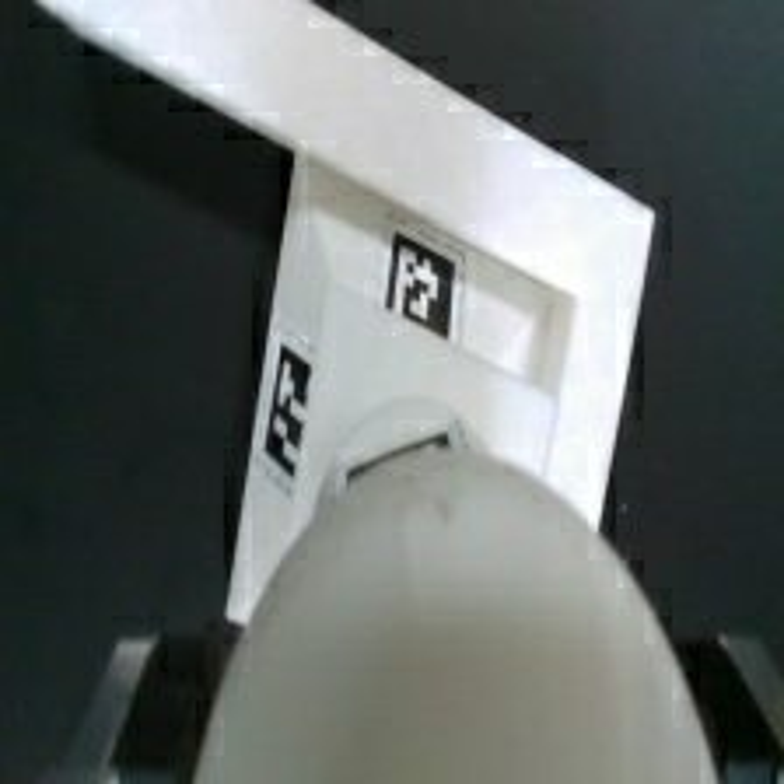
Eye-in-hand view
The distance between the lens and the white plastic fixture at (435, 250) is 175 mm.
